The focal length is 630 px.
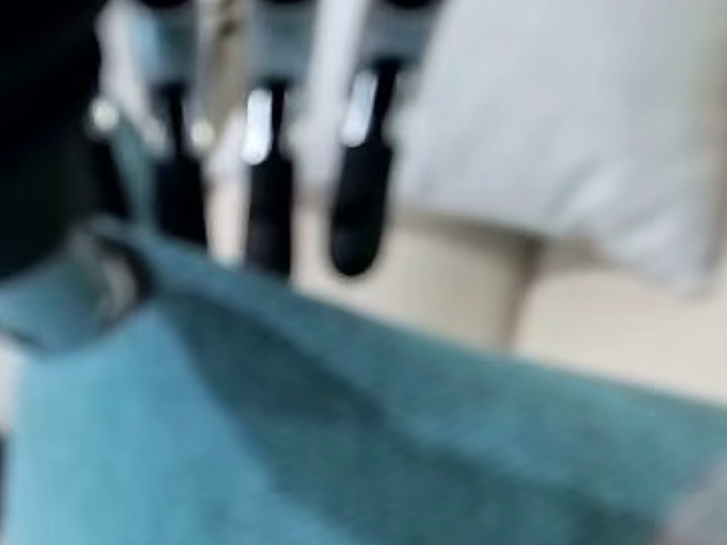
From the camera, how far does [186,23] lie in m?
0.110

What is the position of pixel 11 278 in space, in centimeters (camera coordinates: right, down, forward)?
(-3.9, 0.1, 6.5)

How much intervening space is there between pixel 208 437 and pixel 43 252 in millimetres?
41

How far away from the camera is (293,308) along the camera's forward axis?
0.100 m

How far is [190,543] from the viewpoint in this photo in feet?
0.298

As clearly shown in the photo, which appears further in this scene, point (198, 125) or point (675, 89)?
point (675, 89)

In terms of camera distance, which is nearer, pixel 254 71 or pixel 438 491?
pixel 438 491

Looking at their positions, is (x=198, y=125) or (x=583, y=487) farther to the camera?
(x=198, y=125)

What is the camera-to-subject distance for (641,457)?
0.335 ft

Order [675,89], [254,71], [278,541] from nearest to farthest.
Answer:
[278,541] < [254,71] < [675,89]

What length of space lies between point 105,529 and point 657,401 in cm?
8.7

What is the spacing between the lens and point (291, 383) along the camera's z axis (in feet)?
0.318

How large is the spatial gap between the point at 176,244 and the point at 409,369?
0.145 ft

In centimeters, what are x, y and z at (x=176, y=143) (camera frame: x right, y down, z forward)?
(-3.7, -2.6, 12.2)

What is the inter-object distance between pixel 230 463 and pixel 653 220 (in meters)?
0.379

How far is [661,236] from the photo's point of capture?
418mm

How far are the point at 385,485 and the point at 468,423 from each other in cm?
1.5

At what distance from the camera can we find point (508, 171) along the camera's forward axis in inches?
17.39

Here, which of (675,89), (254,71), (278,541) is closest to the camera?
(278,541)

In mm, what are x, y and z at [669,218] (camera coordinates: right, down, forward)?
(175, -33, 415)

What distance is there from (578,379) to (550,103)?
13.47 inches

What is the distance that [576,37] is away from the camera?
0.412 metres

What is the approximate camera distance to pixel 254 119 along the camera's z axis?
0.126 m
